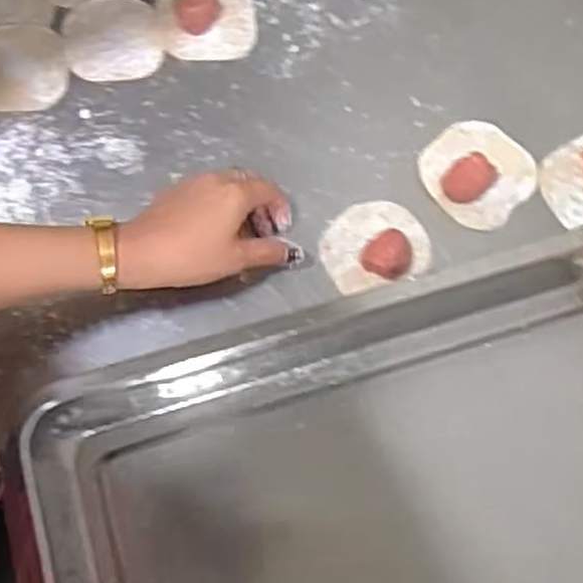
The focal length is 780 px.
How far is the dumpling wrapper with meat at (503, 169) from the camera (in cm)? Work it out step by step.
Opposite edges: (427, 144), (509, 220)
Real size ≈ 8.6 cm
Size in the image = √((509 − 427)² + (220 − 144)²) = 112 px
Distance = focal length × real size ÷ size in the image = 780 × 8.6 ÷ 112 = 59.9 cm
